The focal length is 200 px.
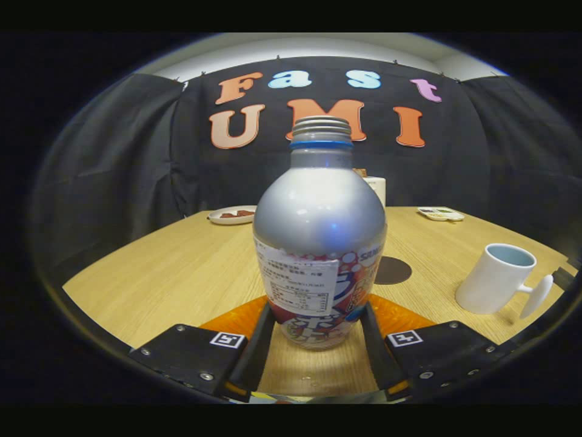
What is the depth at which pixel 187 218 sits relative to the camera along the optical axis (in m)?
0.77

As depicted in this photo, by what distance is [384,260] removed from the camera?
0.29 meters

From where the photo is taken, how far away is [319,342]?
114 mm

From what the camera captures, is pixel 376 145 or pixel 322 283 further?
pixel 376 145

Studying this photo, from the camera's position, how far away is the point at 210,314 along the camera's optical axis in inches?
7.47

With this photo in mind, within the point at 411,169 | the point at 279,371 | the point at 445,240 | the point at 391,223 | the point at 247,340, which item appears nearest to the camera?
the point at 247,340

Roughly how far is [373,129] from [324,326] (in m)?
0.85

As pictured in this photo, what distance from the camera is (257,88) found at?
0.74 m

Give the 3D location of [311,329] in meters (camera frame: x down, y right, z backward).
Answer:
(0.077, 0.011, -0.103)

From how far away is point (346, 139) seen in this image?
84mm

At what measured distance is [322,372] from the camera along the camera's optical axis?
0.11 meters

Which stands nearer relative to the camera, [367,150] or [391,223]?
[391,223]

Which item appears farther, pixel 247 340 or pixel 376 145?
pixel 376 145

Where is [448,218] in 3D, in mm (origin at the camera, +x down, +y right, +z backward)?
(-5, 473, -464)

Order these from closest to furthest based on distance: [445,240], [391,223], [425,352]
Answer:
1. [425,352]
2. [445,240]
3. [391,223]

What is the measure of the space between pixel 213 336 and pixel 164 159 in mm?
1100

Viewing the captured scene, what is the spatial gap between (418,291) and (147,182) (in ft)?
3.69

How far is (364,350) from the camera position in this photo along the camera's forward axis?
123 millimetres

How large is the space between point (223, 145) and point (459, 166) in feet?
3.66

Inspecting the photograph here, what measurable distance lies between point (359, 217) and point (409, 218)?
1.804ft

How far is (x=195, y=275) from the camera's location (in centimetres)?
28.2

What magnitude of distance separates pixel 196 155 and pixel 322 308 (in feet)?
3.45

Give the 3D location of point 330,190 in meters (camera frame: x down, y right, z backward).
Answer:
(-0.014, 0.016, -0.081)
